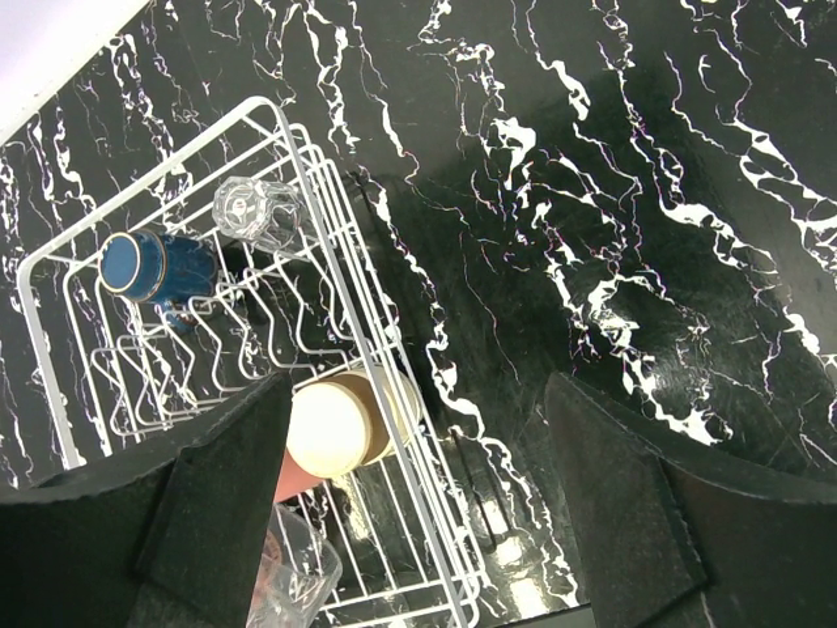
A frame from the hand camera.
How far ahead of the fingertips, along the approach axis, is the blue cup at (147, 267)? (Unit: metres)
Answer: Around 0.221 m.
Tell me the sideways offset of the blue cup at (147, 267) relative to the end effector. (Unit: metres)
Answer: 0.224 m left.
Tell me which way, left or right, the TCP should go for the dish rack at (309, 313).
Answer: Left.
